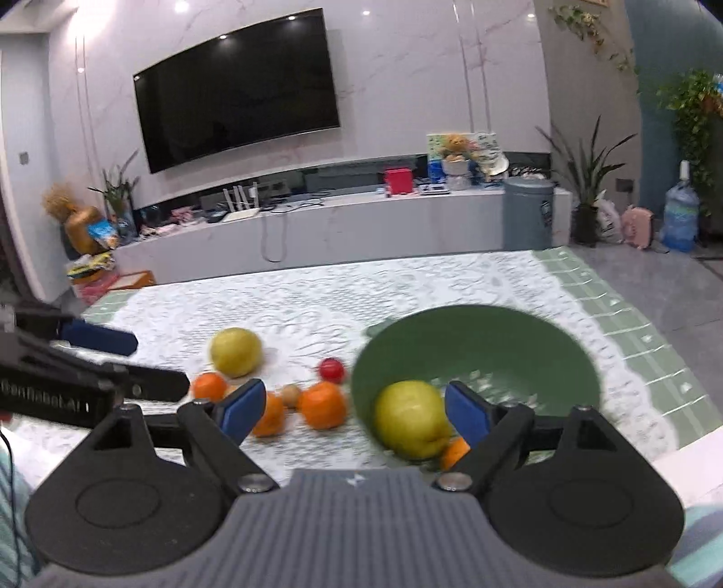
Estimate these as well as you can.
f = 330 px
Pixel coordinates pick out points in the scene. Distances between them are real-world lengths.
Pixel (587, 270) is how far from pixel (115, 65)? -> 2.70m
Please tell me the depth of pixel (587, 270) as seen from the camera. -> 0.51m
i need the depth for pixel (392, 20) -> 1.31m
How much further from the camera does pixel (122, 181) appear to be than pixel (256, 22)? -> 0.52m
Estimate depth: pixel (115, 65). -> 1.39m
Determine the distance from pixel (392, 20) to pixel (136, 519). -> 2.00m
Give the depth of pixel (136, 519) relative to the camera. -> 0.04m
